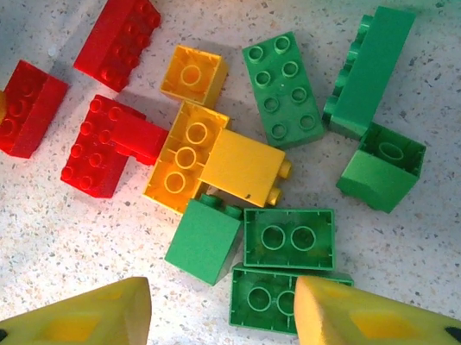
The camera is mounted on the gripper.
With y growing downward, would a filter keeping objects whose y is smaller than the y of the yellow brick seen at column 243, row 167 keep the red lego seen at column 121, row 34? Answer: yes
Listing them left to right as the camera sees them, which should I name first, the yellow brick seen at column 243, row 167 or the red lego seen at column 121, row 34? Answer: the red lego
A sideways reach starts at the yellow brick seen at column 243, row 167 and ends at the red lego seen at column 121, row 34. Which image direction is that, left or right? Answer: left
